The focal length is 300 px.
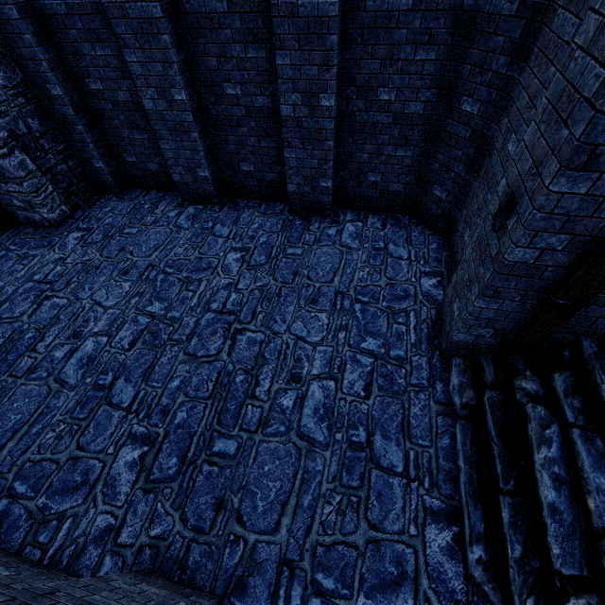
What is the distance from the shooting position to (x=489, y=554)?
311cm

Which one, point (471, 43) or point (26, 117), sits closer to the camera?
point (471, 43)

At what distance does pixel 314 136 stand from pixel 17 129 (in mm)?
5896

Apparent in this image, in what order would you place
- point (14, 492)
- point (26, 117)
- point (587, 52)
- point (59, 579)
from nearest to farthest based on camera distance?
point (587, 52), point (59, 579), point (14, 492), point (26, 117)

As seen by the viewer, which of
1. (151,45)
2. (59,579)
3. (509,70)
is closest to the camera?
(59,579)

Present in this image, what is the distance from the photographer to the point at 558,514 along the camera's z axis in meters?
2.95

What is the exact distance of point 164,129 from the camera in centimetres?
618

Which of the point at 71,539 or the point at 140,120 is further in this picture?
the point at 140,120

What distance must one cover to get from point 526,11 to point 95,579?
24.4 feet

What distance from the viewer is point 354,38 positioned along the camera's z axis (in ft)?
15.5

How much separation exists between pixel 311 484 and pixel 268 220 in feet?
17.4

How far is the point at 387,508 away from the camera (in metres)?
3.49

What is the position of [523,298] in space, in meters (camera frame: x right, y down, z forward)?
(2.43, -0.05, 3.33)

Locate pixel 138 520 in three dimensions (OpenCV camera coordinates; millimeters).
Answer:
(-1901, 2525, 3506)

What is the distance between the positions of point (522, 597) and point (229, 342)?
4390 millimetres

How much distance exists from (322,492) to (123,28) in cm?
760

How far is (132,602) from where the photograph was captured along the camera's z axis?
2205 millimetres

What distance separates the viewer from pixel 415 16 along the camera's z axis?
4379 mm

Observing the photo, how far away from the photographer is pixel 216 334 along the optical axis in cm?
506

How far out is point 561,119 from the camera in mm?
2389

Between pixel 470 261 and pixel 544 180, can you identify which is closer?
pixel 544 180

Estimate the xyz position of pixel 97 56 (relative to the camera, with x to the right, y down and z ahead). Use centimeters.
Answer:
(-388, -467, 573)

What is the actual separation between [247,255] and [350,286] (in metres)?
2.23
